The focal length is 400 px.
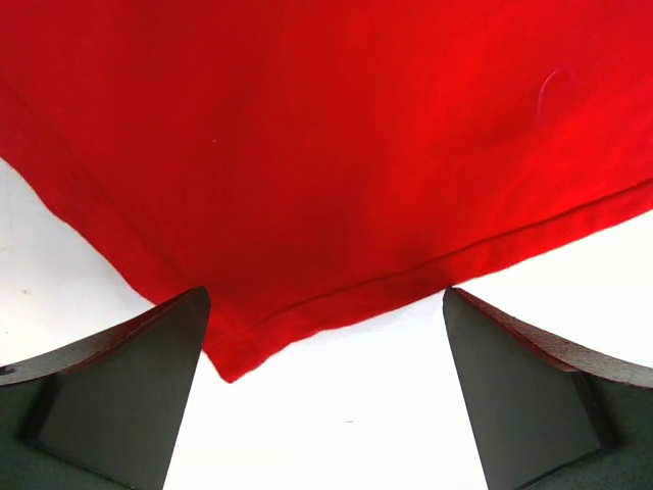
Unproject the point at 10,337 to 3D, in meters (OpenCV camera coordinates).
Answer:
(-0.146, 0.039, 0.181)

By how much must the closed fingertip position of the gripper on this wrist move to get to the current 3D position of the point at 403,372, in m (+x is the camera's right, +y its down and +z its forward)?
(0.038, 0.042, 0.048)

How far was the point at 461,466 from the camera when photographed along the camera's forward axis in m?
0.278

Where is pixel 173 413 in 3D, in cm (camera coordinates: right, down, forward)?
(-4.6, 4.8, 11.8)

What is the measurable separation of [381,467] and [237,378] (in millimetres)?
154

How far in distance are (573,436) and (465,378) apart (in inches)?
2.23

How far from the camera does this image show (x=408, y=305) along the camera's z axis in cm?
16.4

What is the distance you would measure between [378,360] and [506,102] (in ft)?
0.411

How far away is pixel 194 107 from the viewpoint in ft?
0.364

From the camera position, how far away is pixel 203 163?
0.122 meters

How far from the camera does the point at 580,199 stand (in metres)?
0.130

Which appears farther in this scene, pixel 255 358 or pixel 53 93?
pixel 255 358

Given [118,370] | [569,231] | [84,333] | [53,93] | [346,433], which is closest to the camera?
[118,370]

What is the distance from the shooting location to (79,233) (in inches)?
5.37

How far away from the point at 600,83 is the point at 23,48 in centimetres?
15.1

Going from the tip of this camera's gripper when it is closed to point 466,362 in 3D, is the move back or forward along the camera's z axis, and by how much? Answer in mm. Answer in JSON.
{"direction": "back", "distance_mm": 24}

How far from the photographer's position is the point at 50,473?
0.070 meters

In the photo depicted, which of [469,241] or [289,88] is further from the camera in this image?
[469,241]

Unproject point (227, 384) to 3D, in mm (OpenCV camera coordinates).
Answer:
(-53, 69, 207)

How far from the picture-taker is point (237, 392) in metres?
0.211

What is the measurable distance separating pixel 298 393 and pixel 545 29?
18.6 centimetres

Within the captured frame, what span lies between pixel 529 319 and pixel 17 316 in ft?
0.720

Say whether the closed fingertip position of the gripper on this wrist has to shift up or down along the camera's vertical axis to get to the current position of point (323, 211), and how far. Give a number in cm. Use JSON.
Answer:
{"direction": "up", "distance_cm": 3.0}

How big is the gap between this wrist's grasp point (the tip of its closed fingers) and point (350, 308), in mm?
17

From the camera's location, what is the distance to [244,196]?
0.423ft

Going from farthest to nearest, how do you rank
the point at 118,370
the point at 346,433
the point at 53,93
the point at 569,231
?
the point at 346,433, the point at 569,231, the point at 53,93, the point at 118,370

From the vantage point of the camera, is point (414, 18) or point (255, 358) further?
point (255, 358)
